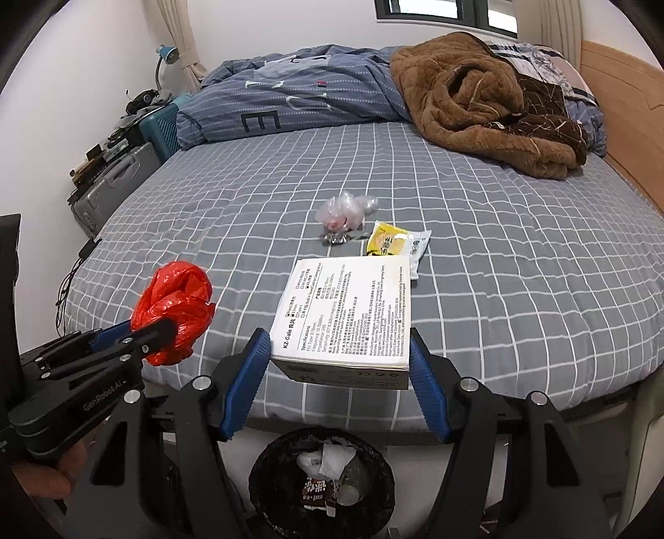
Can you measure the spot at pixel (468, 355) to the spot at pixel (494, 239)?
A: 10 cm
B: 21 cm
B
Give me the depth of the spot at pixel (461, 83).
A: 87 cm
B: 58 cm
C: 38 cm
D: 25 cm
B
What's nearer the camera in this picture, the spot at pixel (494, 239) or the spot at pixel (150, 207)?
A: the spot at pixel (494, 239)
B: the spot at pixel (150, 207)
A
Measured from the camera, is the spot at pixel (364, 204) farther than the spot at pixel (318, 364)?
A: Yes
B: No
A
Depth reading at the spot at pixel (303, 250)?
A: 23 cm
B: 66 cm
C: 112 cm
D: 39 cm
D
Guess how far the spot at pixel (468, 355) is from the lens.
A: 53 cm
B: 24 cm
B
